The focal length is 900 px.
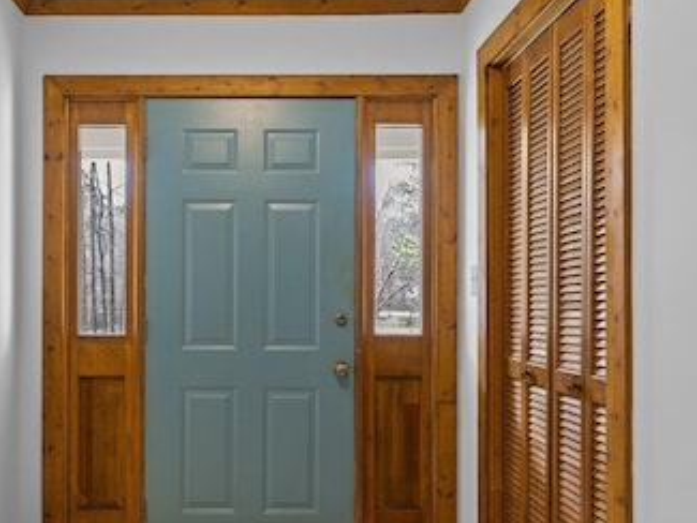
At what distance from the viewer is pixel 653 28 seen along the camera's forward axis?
2.16m

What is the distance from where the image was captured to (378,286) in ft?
13.7

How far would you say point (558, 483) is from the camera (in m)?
2.91

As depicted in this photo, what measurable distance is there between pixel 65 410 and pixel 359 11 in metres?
2.25

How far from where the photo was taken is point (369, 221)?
4160mm

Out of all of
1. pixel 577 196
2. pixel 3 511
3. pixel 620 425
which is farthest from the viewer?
pixel 3 511

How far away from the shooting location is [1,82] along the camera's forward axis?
369cm

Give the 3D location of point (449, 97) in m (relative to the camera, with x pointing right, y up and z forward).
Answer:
(0.45, 0.74, 4.20)

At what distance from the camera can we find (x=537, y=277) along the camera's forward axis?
320 cm

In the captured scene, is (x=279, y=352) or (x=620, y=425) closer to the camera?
(x=620, y=425)

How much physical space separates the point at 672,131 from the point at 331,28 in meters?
2.40

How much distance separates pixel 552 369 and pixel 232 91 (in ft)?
6.51

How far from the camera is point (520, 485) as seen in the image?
3.37 metres

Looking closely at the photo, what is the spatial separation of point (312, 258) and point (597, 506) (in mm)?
1909

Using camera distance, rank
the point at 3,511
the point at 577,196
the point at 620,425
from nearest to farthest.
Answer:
the point at 620,425, the point at 577,196, the point at 3,511

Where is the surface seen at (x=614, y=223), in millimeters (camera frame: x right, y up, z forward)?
(658, 91, 2348)

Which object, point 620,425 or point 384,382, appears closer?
point 620,425

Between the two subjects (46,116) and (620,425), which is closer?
(620,425)

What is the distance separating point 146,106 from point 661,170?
2607 millimetres

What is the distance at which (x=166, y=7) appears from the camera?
4.06 metres

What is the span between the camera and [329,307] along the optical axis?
4.12 m

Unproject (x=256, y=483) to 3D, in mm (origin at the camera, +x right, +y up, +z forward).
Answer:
(-421, -1012, 4051)

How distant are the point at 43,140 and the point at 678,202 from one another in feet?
9.54
